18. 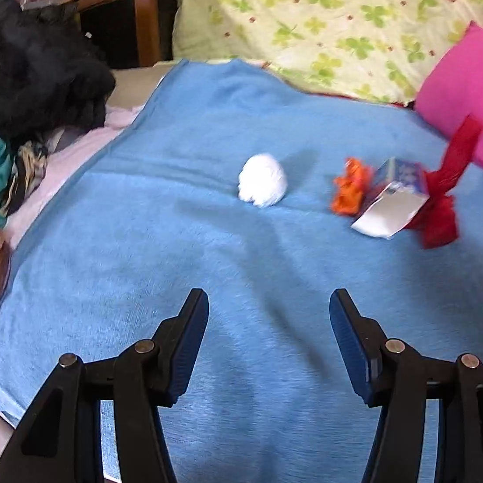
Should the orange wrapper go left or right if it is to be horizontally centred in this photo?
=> Left.
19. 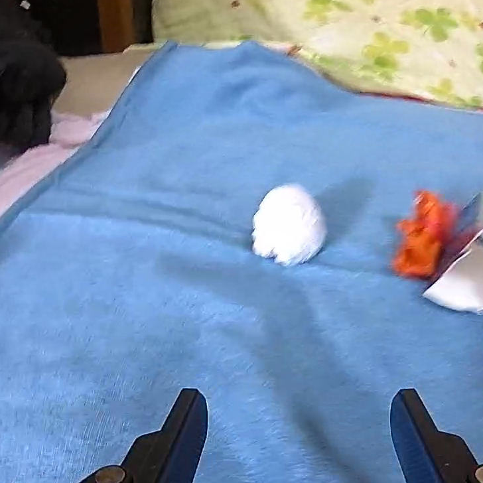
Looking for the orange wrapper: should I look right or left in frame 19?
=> Right.
